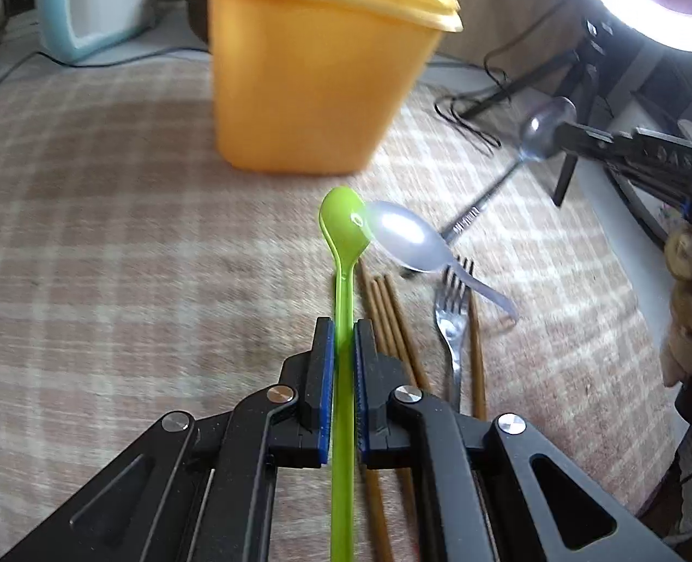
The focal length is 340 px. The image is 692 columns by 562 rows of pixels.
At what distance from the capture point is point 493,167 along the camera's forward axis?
0.30m

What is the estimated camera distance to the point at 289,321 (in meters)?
0.18

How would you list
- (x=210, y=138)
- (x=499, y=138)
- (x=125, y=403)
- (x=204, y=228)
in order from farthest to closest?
(x=499, y=138)
(x=210, y=138)
(x=204, y=228)
(x=125, y=403)

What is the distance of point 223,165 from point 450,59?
1.439ft

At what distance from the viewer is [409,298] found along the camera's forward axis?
20.8 centimetres

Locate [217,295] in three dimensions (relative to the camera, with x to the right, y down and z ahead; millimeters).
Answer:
(-70, 9, 174)

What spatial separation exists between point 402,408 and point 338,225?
0.284 ft

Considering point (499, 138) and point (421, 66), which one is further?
point (499, 138)

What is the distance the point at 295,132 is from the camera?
7.43 inches

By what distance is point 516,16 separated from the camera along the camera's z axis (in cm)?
37.3

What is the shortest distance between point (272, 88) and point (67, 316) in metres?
0.17

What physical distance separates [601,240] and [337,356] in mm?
371

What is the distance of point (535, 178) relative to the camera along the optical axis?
32.4 cm

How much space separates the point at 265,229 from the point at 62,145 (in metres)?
0.19

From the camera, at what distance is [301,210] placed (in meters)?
0.21

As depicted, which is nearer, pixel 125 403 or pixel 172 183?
pixel 125 403

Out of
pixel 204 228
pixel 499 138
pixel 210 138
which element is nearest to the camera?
pixel 204 228

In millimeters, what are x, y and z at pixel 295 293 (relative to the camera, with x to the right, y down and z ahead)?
(-28, 7, 188)

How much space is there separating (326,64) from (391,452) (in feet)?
0.55

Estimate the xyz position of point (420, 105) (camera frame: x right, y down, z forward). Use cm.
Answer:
(8.2, -18.7, 32.1)

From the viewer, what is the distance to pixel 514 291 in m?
0.24

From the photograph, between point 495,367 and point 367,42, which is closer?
point 367,42

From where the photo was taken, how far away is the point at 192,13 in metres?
0.25
